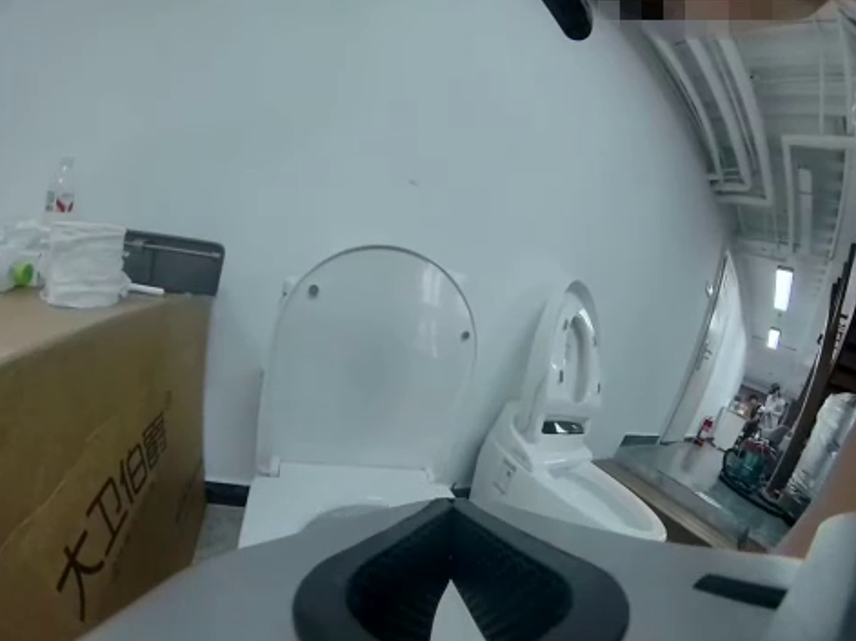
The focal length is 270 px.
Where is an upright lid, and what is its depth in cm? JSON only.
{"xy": [371, 360], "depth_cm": 44.3}
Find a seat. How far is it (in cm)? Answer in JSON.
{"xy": [302, 494], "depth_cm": 36.7}
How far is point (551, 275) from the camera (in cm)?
95.9
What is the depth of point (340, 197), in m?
0.587
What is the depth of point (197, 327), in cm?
44.6
